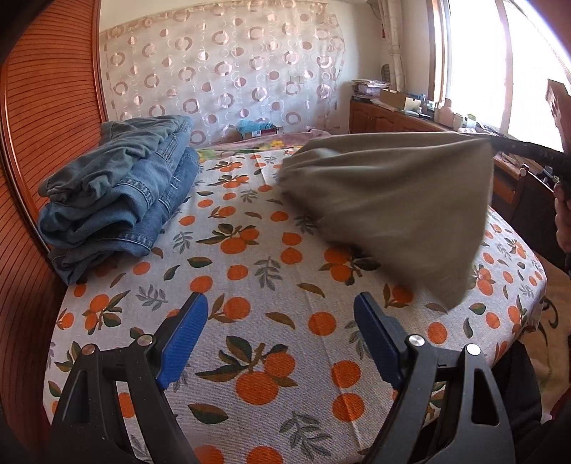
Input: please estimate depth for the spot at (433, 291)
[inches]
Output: I'd estimate 6.1 in.
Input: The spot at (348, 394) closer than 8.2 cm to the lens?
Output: no
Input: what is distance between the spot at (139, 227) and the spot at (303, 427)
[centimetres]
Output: Close to 22.1 cm.
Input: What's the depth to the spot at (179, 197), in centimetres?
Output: 27.1 cm.
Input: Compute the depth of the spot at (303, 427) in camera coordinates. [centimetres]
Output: Estimated at 9.5 cm.
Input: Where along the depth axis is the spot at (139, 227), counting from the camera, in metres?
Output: It's 0.191 m away.
